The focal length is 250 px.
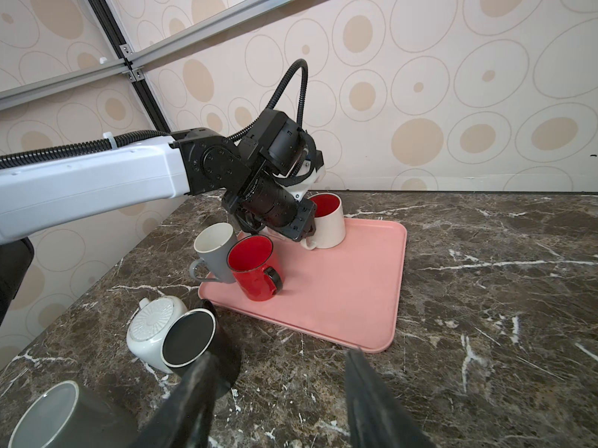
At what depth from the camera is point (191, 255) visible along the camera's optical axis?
62.9 cm

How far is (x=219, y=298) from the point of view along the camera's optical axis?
1.625ft

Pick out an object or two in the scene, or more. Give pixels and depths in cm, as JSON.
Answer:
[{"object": "white mug", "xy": [329, 221], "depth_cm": 49.2}, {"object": "red mug", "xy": [255, 271], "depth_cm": 41.3}, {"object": "white-lined mug", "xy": [215, 252], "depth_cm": 45.1}]

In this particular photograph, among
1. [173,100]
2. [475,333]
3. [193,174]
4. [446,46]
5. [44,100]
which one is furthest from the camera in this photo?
[173,100]

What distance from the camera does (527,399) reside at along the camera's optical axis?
0.30m

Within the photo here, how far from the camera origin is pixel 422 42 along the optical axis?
482 mm

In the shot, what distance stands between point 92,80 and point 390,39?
73.8 cm

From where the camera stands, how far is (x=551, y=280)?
391 mm

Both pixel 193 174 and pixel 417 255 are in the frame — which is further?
pixel 417 255

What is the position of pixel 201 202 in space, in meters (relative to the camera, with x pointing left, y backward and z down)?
(0.339, -0.838, -0.069)

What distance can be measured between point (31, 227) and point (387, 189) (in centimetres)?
67.5

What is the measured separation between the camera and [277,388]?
0.35 metres

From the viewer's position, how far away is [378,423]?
0.07 m

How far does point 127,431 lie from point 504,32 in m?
0.81

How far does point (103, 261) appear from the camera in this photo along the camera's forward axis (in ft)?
2.30

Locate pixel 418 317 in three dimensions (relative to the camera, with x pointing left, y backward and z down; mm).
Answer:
(-175, -388, 129)

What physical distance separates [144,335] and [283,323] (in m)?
0.21

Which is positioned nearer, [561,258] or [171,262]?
[561,258]
